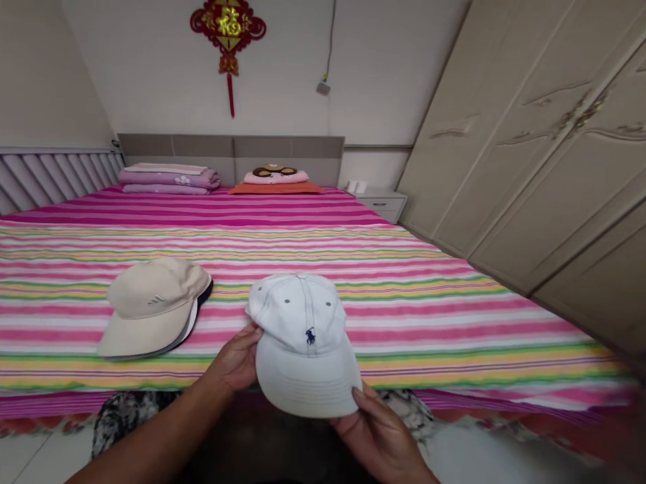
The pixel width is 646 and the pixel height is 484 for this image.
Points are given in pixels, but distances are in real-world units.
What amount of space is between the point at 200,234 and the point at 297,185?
1.042 metres

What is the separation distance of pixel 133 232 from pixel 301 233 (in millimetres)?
742

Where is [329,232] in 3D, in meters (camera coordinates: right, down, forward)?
(0.021, -0.054, 0.964)

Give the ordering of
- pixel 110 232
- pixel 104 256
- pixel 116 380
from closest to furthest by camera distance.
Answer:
pixel 116 380 → pixel 104 256 → pixel 110 232

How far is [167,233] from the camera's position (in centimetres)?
78.7

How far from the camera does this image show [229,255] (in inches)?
26.09

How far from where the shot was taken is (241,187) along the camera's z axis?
5.017 feet

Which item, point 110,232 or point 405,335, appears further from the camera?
point 110,232

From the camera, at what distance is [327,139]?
1.972m

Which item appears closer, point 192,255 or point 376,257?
point 192,255

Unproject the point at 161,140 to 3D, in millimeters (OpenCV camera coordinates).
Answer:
(-1401, -1188, 1595)

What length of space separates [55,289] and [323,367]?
0.704 meters

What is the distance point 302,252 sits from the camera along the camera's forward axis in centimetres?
75.5

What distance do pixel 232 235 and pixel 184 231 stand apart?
0.740ft

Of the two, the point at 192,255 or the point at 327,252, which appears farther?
the point at 327,252

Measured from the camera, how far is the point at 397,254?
32.31 inches

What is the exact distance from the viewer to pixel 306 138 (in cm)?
195.4

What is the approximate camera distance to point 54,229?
27.68 inches

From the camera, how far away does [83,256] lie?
1.798 ft

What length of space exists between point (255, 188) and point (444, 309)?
4.770 feet

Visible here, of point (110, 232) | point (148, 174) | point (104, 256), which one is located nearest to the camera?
point (104, 256)

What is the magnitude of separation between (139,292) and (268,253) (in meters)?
0.428

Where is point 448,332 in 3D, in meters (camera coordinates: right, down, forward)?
(0.256, 0.255, 0.519)
